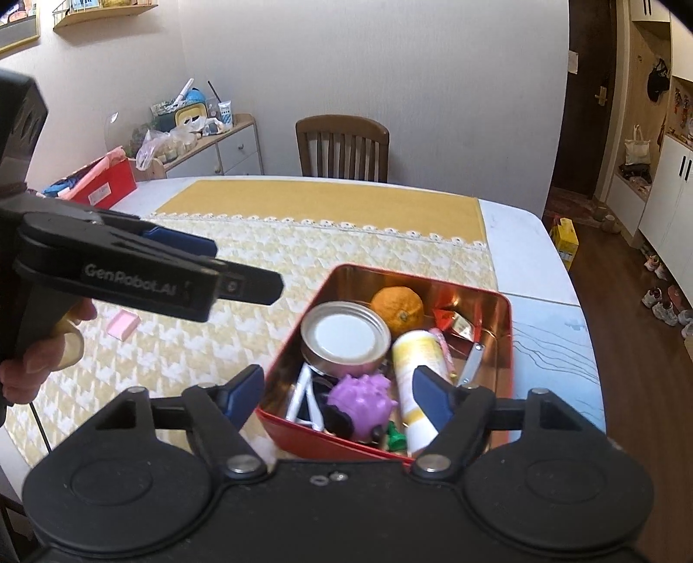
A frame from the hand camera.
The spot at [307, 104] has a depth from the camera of 1.16m.
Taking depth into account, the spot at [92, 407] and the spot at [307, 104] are 1.29m apart.
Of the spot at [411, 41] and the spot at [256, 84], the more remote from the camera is the spot at [256, 84].
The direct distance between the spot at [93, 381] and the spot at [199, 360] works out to 0.15m.
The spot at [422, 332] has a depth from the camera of 0.27m.
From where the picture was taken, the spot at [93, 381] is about 0.30m away.
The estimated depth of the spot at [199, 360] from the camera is 0.33m.
